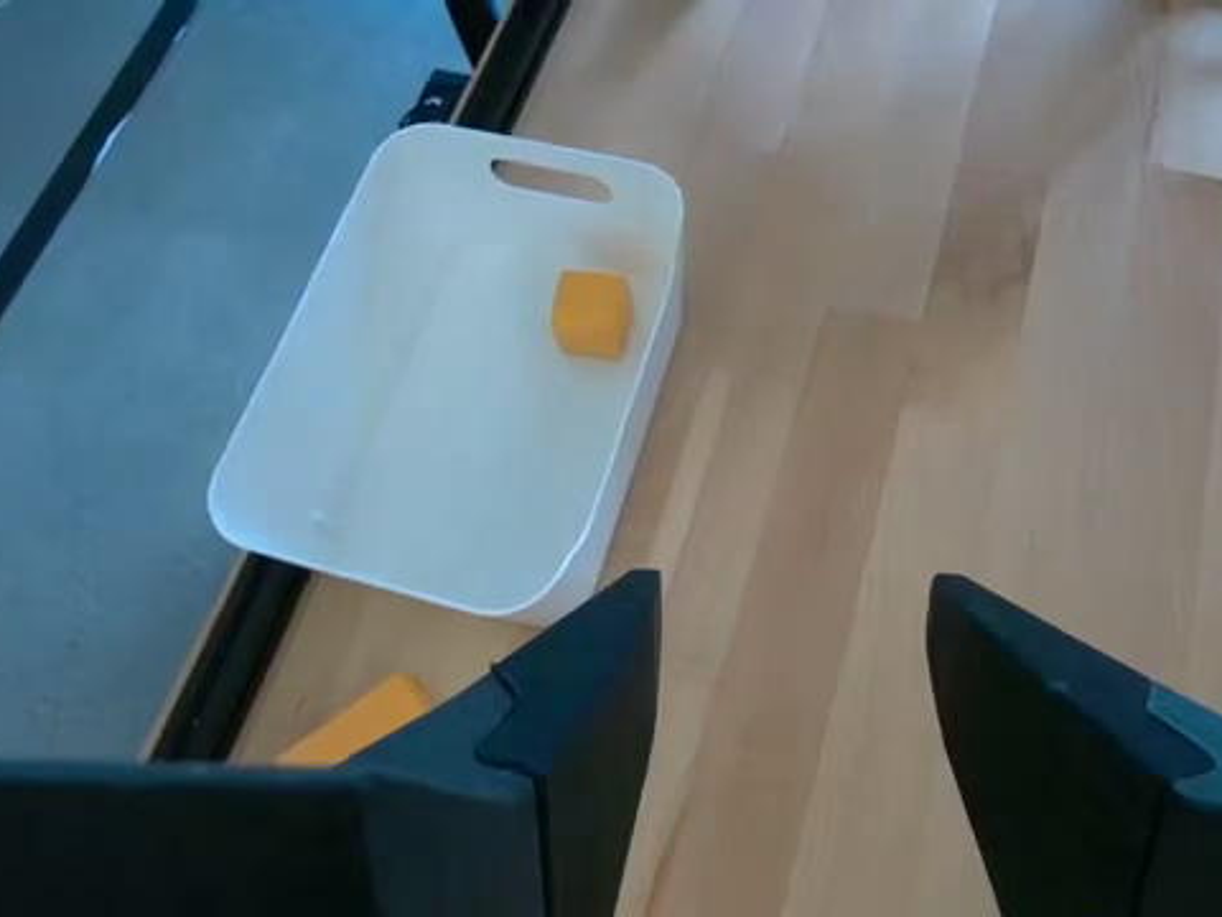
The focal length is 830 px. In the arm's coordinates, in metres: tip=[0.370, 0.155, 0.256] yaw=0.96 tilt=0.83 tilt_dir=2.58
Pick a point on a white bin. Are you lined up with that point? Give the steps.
White bin: at (362, 485)
Going straight down, the gripper lands at: (783, 801)
Error right in the image ~ -0.195 m
Error up in the image ~ 0.139 m
Image right, in the arm's axes = (cos(yaw), sin(yaw)) = (cos(0.96), sin(0.96)) = (0.574, 0.819)
Image up, in the arm's axes = (-sin(yaw), cos(yaw)) = (-0.819, 0.574)
Move = error right * image right + error up * image up = -0.195 * (0.574, 0.819) + 0.139 * (-0.819, 0.574) = (-0.226, -0.080) m
Goal = tip + move = (0.370, 0.155) + (-0.226, -0.080) = (0.144, 0.075) m
Length of the move = sqrt((-0.226)**2 + (-0.080)**2) = 0.240 m
Lined up (within 0.02 m)? 0.240 >= 0.02, so no
